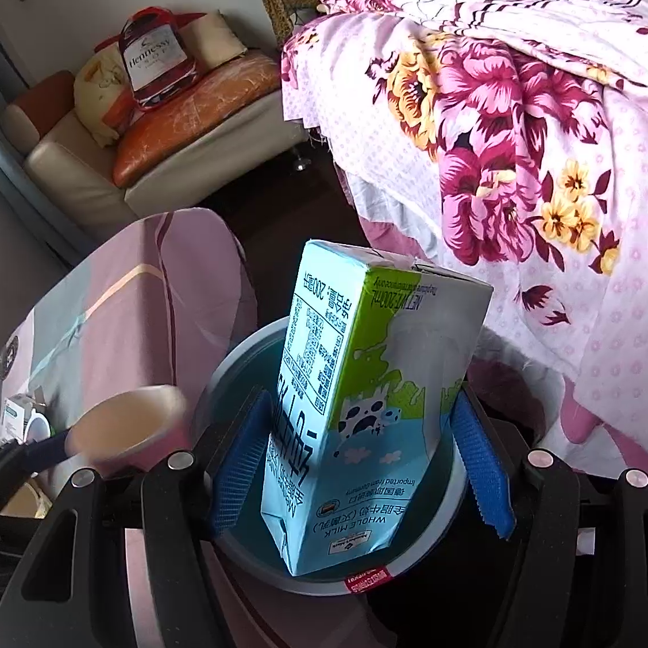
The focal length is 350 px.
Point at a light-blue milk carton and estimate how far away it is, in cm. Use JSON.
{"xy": [361, 369], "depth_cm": 8.8}
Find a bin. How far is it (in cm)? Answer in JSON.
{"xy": [229, 369], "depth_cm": 30.3}
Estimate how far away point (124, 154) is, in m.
0.912
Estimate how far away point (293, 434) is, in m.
0.103
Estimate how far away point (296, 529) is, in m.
0.098
